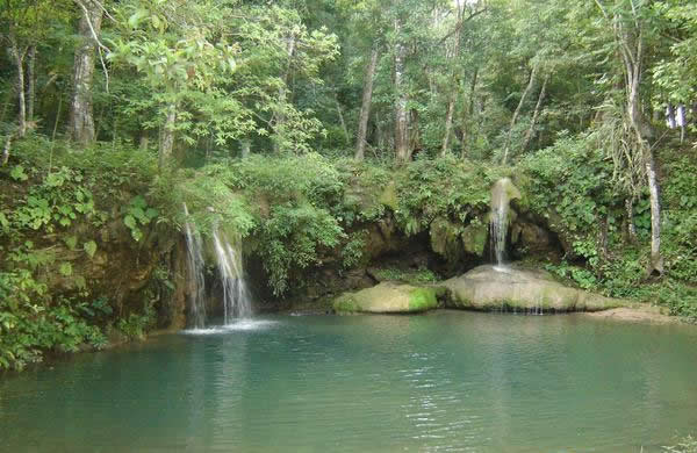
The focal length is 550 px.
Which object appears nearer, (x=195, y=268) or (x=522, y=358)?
(x=522, y=358)

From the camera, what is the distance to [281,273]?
1500cm

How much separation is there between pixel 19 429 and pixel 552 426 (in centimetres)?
573

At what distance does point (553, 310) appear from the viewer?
14578mm

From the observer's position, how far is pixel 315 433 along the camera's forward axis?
578 centimetres

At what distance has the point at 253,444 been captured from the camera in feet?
18.0

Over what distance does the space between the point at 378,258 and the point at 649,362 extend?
9619 millimetres

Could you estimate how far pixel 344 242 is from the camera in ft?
54.8

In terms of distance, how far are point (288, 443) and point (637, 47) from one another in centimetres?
1562

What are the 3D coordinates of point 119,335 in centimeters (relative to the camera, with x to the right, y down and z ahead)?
(-440, 208, 1048)

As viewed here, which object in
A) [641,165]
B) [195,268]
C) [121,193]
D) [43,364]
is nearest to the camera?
[43,364]

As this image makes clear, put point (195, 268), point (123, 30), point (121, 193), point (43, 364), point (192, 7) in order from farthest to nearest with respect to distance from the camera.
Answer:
point (195, 268) > point (121, 193) > point (43, 364) > point (192, 7) > point (123, 30)

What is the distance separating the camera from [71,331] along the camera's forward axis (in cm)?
938

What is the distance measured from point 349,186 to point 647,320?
29.0 ft

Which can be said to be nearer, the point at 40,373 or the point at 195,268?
the point at 40,373

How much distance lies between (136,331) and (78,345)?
137cm

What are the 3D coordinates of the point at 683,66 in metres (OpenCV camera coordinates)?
(6.17, -2.94, 10.06)

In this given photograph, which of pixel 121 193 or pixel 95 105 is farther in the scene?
pixel 95 105

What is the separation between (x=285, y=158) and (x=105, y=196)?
6.06 metres

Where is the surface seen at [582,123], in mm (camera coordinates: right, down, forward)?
(9866, -4333, 23047)

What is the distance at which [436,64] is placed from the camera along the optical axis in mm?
18469

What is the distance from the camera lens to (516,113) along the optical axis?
21.7 meters

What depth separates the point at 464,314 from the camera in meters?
14.8
